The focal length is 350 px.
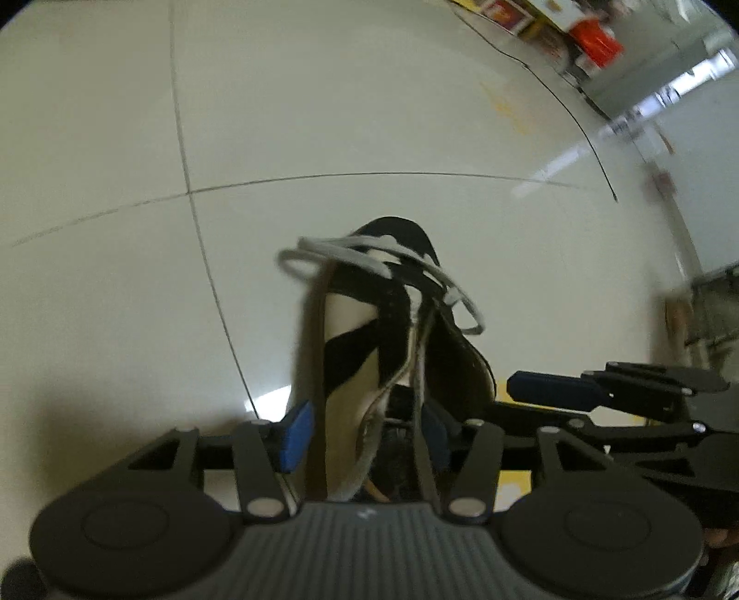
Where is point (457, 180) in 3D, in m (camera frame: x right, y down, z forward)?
(0.118, -0.186, 0.405)

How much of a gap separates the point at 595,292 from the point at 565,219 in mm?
149

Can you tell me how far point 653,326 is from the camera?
729 millimetres

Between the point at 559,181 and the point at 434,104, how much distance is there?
0.34 meters

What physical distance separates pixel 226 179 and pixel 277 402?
18.8cm

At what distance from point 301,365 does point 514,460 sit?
0.604ft

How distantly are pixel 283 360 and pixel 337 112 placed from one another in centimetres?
28.8

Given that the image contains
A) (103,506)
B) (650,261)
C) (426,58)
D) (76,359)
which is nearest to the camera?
(103,506)

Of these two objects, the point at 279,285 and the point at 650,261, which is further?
the point at 650,261

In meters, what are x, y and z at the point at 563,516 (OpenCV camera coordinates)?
(0.040, 0.038, 0.053)

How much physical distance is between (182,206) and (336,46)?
14.67 inches

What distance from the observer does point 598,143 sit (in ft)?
3.38

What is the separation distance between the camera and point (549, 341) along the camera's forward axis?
408 mm

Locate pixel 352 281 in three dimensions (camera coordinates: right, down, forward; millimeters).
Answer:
(-7, -27, 210)

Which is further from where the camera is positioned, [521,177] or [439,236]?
[521,177]

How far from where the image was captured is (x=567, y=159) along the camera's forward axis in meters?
0.70

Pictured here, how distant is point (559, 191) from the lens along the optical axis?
58.2 centimetres

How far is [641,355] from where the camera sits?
61.4cm

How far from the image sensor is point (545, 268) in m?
0.45

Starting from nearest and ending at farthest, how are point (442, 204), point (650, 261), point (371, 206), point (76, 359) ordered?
1. point (76, 359)
2. point (371, 206)
3. point (442, 204)
4. point (650, 261)

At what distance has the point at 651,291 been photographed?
816mm

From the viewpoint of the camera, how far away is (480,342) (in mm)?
342

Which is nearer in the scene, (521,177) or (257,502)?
(257,502)
